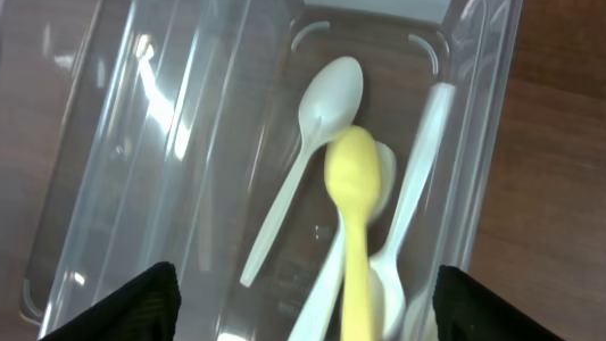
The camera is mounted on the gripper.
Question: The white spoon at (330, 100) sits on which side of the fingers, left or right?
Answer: Right.

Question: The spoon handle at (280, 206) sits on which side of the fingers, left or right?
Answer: Left.

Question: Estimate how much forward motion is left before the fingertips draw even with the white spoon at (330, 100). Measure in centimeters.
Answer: ~15.8 centimeters.

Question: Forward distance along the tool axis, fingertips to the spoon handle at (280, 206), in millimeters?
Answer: ~139 millimeters.

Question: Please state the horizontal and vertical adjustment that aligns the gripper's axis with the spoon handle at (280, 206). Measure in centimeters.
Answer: Left 1.8 centimeters and down 6.9 centimeters.

